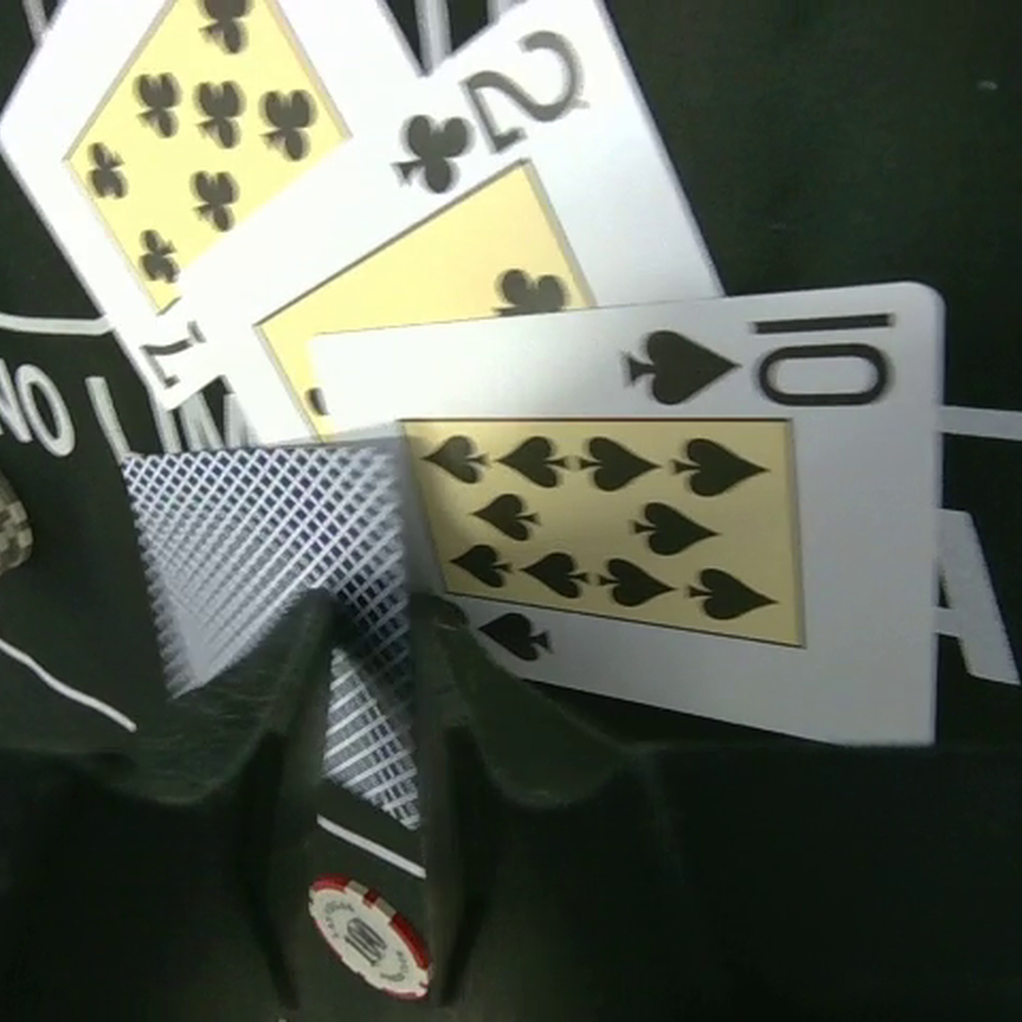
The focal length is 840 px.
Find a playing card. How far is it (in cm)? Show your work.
Pixel: (680, 499)
Edges: (424, 512), (935, 512)
Apparent size = 935 - 424 = 511 px
Physical size ≈ 7.1 cm
Distance from the camera = focal length * physical size / apparent size = 840 * 7.1 / 511 = 11.7 cm
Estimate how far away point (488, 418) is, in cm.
12.3
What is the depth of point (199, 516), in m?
0.173
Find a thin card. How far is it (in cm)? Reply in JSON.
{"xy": [160, 118], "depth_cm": 13.4}
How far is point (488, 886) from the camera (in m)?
0.078
